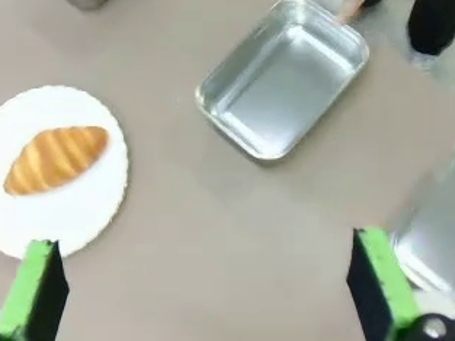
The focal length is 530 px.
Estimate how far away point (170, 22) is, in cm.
68.0
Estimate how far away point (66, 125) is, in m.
0.64
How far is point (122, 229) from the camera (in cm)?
59.0
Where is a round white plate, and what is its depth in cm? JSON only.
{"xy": [70, 214], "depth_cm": 60.3}
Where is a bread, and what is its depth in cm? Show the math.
Location: (57, 155)
Opposite edges: (48, 129), (61, 184)
Apparent size = sqrt((61 - 48)^2 + (184 - 129)^2) = 57 px
True size ≈ 6.6 cm
Depth = focal length * true size / apparent size = 530 * 6.6 / 57 = 61.4 cm
